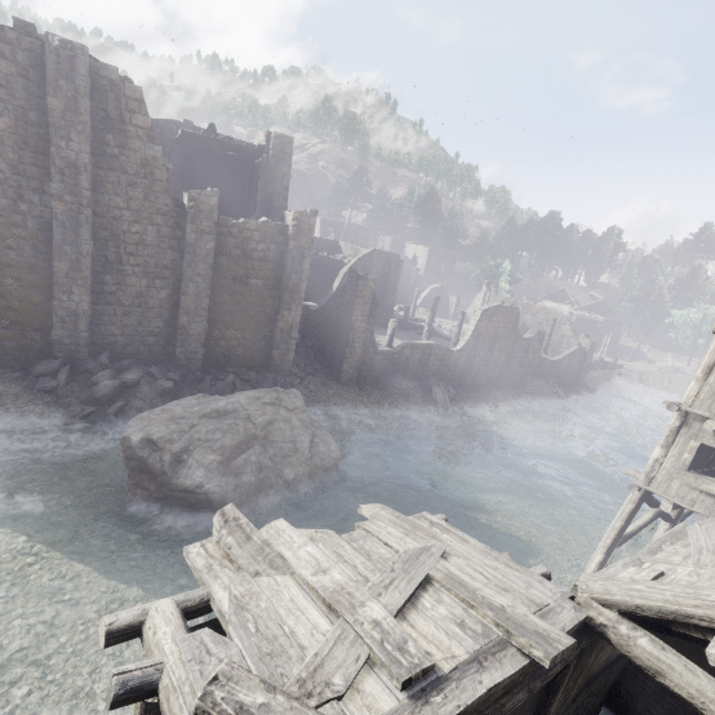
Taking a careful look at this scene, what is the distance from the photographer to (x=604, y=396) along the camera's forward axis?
4274 cm

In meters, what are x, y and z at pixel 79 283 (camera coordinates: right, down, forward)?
(-11.95, -3.16, 17.84)

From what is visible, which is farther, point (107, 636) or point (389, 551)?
point (389, 551)

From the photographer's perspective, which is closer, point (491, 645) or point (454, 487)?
point (491, 645)

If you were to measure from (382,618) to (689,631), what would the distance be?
11.4 ft

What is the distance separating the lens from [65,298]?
17.8 metres

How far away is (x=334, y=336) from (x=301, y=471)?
13.1 metres

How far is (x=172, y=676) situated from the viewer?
361 cm

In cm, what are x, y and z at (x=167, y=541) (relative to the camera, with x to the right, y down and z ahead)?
(-580, 562, 1237)

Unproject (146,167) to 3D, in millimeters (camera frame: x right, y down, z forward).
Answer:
(-9091, -8171, 18075)

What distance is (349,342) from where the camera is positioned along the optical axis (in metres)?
26.1

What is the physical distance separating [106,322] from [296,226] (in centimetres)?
1019

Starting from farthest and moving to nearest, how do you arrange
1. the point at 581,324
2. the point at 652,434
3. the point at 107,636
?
the point at 581,324 > the point at 652,434 > the point at 107,636

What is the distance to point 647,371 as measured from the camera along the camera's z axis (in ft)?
190

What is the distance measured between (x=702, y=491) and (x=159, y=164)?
23294mm

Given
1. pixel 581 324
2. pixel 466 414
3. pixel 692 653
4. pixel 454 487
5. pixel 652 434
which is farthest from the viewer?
pixel 581 324

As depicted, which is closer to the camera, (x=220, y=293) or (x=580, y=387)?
(x=220, y=293)

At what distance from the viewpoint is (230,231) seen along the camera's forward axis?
20544 mm

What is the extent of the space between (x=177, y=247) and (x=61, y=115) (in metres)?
6.07

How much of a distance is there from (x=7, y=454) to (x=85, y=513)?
4129mm

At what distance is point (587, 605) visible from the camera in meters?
5.22

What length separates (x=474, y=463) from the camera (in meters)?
22.9

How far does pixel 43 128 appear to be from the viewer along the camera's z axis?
1609 centimetres
